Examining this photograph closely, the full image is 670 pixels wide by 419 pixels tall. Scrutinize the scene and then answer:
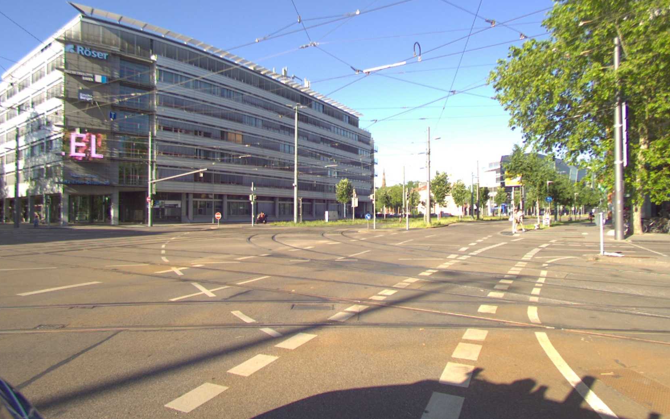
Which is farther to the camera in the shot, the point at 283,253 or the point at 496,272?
the point at 283,253

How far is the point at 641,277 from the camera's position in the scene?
8.64 m

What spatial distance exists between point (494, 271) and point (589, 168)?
2298 centimetres

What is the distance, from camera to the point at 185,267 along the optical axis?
10759 millimetres

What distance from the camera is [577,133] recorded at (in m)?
26.2

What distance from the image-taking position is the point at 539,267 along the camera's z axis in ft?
33.9

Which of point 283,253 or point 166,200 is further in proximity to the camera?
point 166,200

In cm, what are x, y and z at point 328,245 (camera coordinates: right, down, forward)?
(-29, 149, 1730)

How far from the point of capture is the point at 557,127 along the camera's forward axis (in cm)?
3010

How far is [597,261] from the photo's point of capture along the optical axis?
11.1 metres

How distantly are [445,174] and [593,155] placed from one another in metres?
22.3

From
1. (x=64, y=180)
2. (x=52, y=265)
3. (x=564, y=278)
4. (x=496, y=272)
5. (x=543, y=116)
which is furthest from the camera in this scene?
(x=64, y=180)

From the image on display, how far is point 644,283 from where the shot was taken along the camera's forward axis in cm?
775

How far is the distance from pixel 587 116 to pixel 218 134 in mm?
48915

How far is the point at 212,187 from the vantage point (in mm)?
59274

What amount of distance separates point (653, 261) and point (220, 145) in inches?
2262

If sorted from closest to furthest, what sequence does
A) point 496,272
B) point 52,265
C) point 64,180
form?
point 496,272, point 52,265, point 64,180

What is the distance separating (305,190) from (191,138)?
27.1m

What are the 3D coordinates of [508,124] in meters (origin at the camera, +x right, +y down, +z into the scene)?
(13.52, -6.44, 31.15)

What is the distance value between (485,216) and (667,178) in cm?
5181

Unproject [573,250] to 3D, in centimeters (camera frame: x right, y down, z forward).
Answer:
(851, 141, 1434)

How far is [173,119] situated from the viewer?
55.1 m

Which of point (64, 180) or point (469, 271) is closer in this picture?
point (469, 271)
